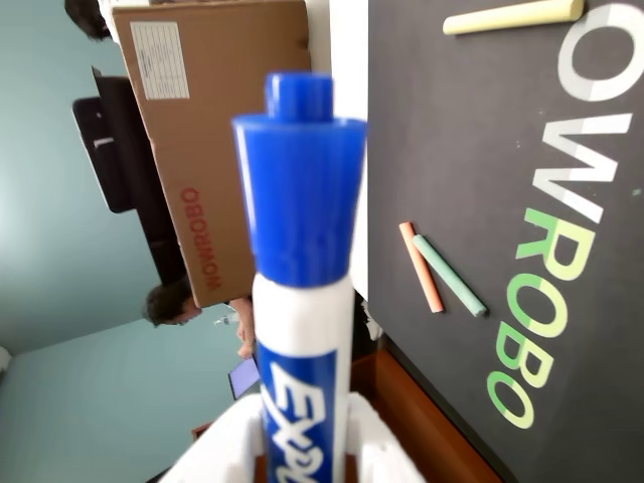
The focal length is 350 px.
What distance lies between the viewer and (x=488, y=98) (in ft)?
0.67

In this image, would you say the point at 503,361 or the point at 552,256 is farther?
the point at 503,361

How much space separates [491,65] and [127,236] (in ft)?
8.90

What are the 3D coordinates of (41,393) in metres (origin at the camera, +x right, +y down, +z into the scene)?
(-1.915, 1.016, 2.378)

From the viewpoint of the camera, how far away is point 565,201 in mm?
177

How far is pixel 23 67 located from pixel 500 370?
8.538 ft

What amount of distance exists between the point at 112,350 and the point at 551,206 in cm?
305.7

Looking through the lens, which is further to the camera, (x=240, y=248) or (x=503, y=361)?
(x=240, y=248)

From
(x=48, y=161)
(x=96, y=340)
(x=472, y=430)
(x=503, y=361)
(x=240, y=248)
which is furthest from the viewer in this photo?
(x=96, y=340)

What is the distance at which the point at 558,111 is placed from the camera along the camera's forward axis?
0.554 feet

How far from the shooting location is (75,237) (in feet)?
7.76

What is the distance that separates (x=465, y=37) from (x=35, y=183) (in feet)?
8.78

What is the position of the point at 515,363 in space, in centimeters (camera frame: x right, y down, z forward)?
(12.9, 7.8, 23.2)

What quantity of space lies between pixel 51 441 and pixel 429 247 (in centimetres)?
279.1

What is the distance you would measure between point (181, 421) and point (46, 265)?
1.41 m

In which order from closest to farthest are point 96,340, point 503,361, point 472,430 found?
1. point 503,361
2. point 472,430
3. point 96,340

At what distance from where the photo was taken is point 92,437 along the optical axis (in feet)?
6.92

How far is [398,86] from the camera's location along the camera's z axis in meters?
0.27

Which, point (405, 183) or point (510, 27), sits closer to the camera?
point (510, 27)

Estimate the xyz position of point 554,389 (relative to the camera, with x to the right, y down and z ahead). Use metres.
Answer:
(0.140, 0.086, 0.208)

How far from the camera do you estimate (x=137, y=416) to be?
7.200 ft

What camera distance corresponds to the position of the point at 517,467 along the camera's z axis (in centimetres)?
25.2

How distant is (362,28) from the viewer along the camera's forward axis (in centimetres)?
29.8
